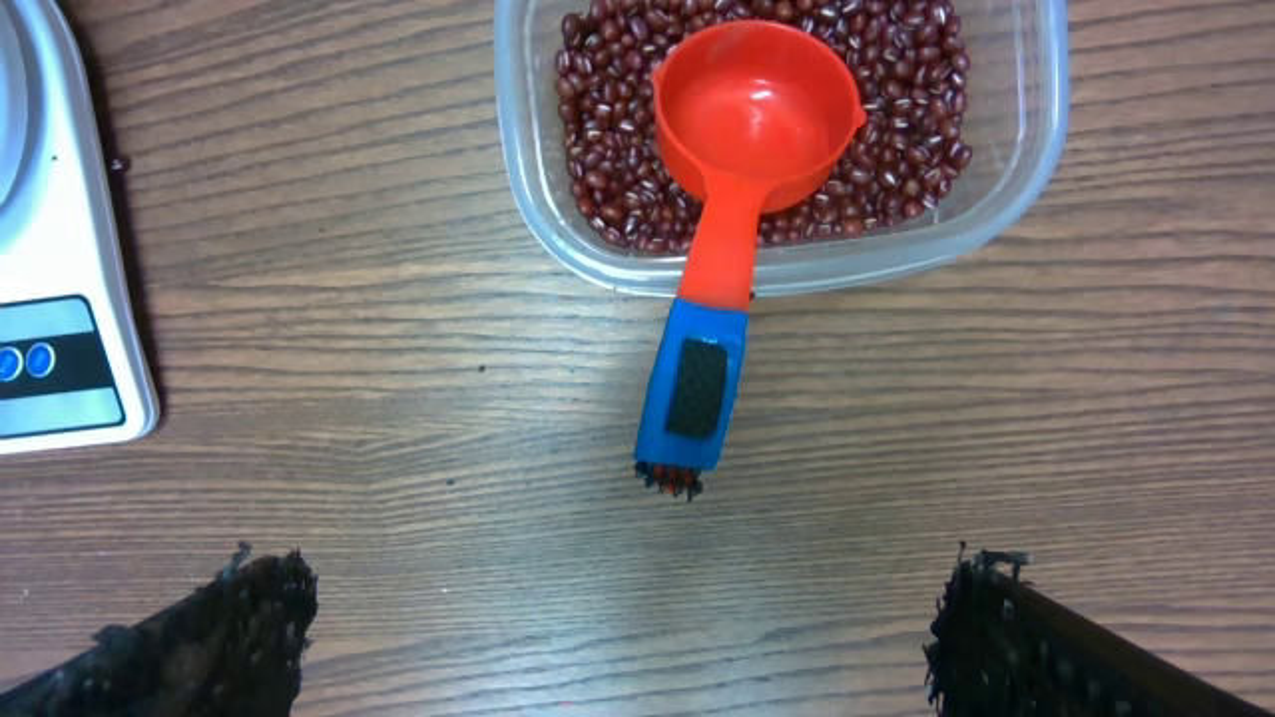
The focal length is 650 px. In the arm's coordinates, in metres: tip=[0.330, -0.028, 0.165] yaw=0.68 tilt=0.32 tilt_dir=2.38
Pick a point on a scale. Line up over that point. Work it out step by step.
Scale: pixel (76, 389)
Where the gripper would land: (645, 457)
Gap right in the picture ≈ -0.236 m
Gap up in the picture ≈ 0.001 m
Picture right, in the arm's axes = (cos(yaw), sin(yaw)) = (cos(0.68), sin(0.68)) = (0.778, 0.629)
Picture up, in the arm's axes = (-sin(yaw), cos(yaw)) = (-0.629, 0.778)
Move = gap right · picture right + gap up · picture up = -0.236 · (0.778, 0.629) + 0.001 · (-0.629, 0.778) = (-0.184, -0.148) m
New position = tip + move = (0.330, -0.028) + (-0.184, -0.148) = (0.146, -0.176) m
Distance to move = √((-0.184)² + (-0.148)²) = 0.236 m
Already lined up (within 0.02 m)? 0.236 ≥ 0.02, so no
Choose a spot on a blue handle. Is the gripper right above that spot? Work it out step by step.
Blue handle: pixel (702, 325)
Where the gripper would land: (645, 457)
Gap right in the picture ≈ 0.015 m
Gap up in the picture ≈ 0.034 m
Picture right, in the arm's axes = (cos(yaw), sin(yaw)) = (cos(0.68), sin(0.68)) = (0.778, 0.629)
Picture up, in the arm's axes = (-sin(yaw), cos(yaw)) = (-0.629, 0.778)
Move = gap right · picture right + gap up · picture up = 0.015 · (0.778, 0.629) + 0.034 · (-0.629, 0.778) = (-0.010, 0.036) m
New position = tip + move = (0.330, -0.028) + (-0.010, 0.036) = (0.320, 0.008) m
Distance to move = √((-0.010)² + 0.036²) = 0.037 m
Lined up (within 0.02 m)? 0.037 ≥ 0.02, so no
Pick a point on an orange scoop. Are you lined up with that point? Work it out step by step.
Orange scoop: pixel (760, 108)
Where the gripper would land: (645, 457)
Gap right in the picture ≈ 0.038 m
Gap up in the picture ≈ 0.107 m
Picture right, in the arm's axes = (cos(yaw), sin(yaw)) = (cos(0.68), sin(0.68)) = (0.778, 0.629)
Picture up, in the arm's axes = (-sin(yaw), cos(yaw)) = (-0.629, 0.778)
Move = gap right · picture right + gap up · picture up = 0.038 · (0.778, 0.629) + 0.107 · (-0.629, 0.778) = (-0.038, 0.107) m
New position = tip + move = (0.330, -0.028) + (-0.038, 0.107) = (0.292, 0.079) m
Distance to move = √((-0.038)² + 0.107²) = 0.114 m
Lined up (within 0.02 m)? 0.114 ≥ 0.02, so no
